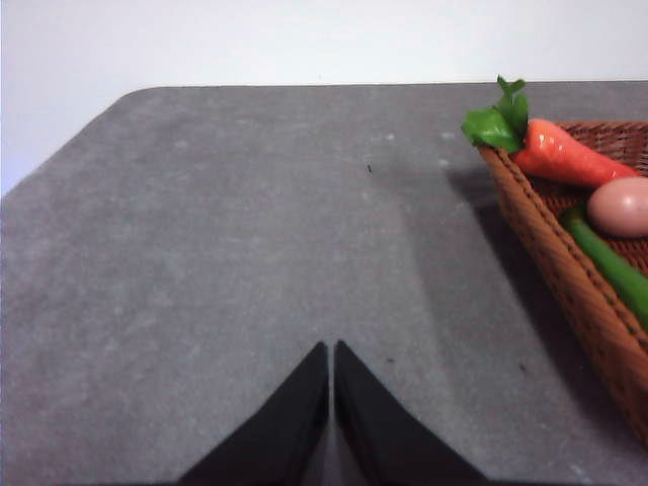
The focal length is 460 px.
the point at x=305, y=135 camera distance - 21.8 inches.
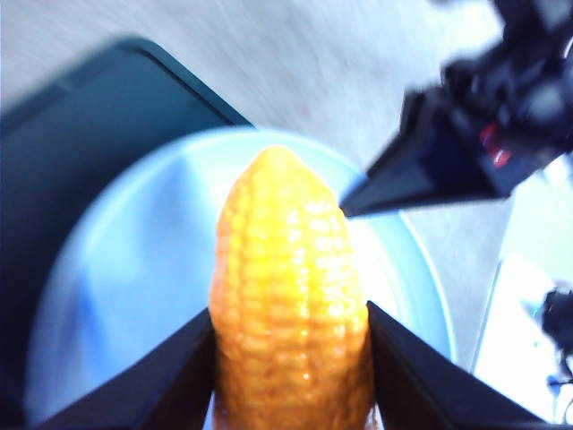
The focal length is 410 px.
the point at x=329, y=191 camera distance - 4.4 inches.
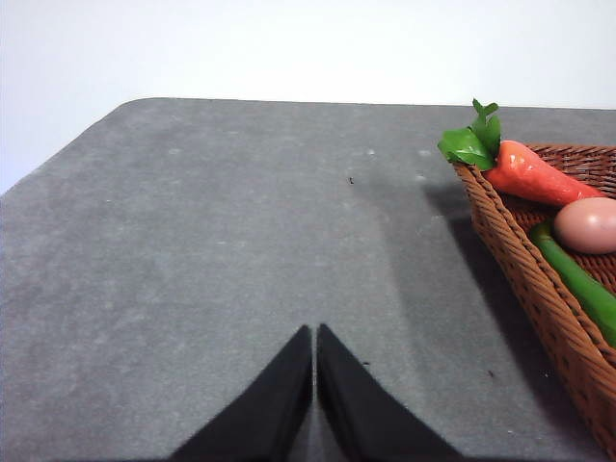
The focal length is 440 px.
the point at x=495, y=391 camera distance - 9.9 inches.
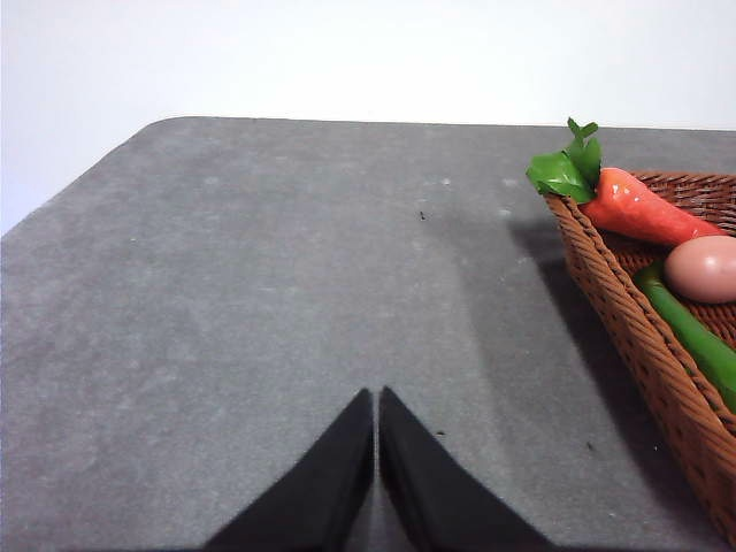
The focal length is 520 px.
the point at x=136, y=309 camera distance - 13.9 inches.
